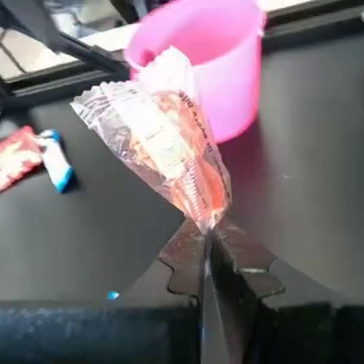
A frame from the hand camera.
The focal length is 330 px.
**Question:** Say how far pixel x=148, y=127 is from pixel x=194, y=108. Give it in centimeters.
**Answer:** 1.7 centimeters

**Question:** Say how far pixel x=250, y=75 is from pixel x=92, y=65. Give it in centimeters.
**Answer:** 28.9 centimeters

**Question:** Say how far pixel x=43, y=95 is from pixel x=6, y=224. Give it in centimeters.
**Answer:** 25.7 centimeters

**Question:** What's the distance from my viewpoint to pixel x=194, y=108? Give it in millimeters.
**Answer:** 104 millimeters

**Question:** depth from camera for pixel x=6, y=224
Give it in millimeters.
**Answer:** 399 millimeters

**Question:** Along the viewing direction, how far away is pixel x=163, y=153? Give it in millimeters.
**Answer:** 96 millimeters

